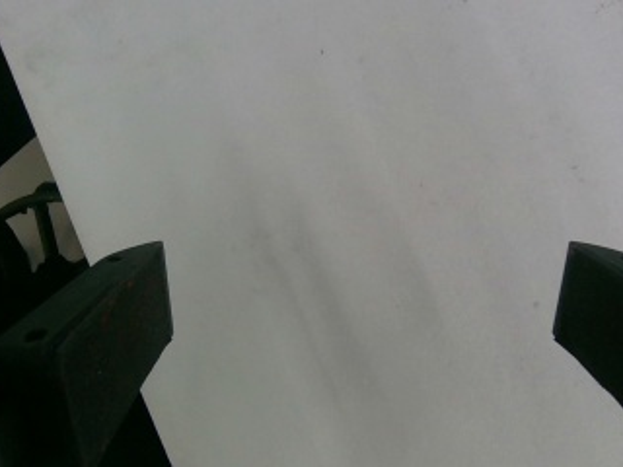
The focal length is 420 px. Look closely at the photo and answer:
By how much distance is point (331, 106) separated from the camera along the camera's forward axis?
175 millimetres

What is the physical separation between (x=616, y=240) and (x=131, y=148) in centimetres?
20.4

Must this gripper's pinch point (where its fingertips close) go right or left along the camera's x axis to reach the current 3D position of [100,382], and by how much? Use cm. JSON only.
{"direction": "left", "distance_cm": 4.7}

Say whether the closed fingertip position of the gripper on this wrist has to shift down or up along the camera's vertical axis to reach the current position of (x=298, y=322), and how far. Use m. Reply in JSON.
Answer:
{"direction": "down", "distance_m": 0.028}

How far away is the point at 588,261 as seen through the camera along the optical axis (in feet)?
0.28

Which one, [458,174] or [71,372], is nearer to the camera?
[71,372]

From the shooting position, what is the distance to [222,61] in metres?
0.18

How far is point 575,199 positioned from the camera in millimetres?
168

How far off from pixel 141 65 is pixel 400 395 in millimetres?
176

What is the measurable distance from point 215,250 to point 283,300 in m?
0.04

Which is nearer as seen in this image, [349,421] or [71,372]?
[71,372]

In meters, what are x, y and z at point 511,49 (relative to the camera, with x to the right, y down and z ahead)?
(0.082, -0.075, 0.170)

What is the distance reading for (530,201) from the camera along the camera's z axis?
0.17 metres

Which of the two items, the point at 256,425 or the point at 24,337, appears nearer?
the point at 24,337

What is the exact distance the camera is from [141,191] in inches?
7.09

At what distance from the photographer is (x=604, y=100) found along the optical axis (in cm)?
16.8

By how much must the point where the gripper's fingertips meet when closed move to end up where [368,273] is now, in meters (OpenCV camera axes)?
(0.012, 0.008, 0.062)

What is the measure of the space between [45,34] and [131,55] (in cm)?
3.9

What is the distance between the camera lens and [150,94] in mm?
180

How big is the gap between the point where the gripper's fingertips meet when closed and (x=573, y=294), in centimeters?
5.1

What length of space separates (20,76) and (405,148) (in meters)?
0.17

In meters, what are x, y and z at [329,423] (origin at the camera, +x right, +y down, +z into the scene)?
(0.008, 0.079, 0.175)

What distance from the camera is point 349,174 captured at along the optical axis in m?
0.17

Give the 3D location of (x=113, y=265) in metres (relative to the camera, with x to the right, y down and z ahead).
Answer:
(-0.041, 0.007, 0.087)

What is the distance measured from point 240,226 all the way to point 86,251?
0.07 metres
